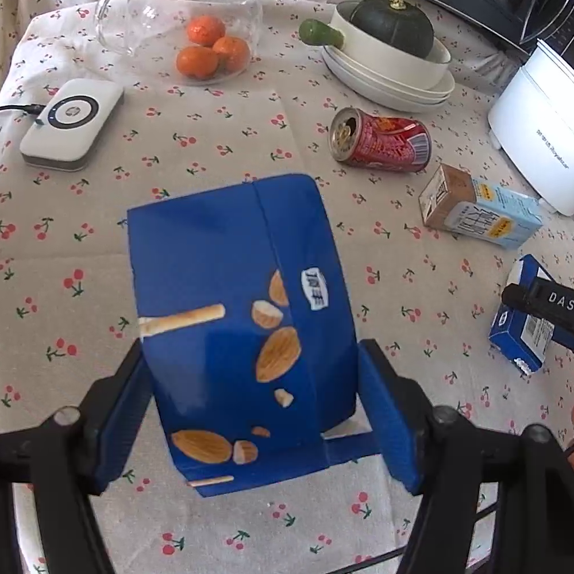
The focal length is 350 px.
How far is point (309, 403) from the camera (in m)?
0.101
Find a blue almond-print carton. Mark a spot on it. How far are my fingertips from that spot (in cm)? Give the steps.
Where the fingertips would meet: at (253, 349), depth ≈ 13.1 cm
Blue almond-print carton: at (242, 301), depth ≈ 10.4 cm
Forward = object depth - fingertip depth = 10.4 - 13.1 = -2.7 cm
Right of the fingertips ≈ -0.3 cm
Down from the fingertips ≈ -2.2 cm
Straight-line distance = sqrt(forward^2 + right^2 + down^2) = sqrt((-2.7)^2 + (-0.3)^2 + (-2.2)^2) = 3.5 cm
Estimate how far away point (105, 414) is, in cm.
7.4
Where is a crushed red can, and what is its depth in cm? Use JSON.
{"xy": [385, 143], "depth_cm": 27.7}
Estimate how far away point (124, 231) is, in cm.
21.3
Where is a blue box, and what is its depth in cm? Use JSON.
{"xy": [520, 335], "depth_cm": 21.6}
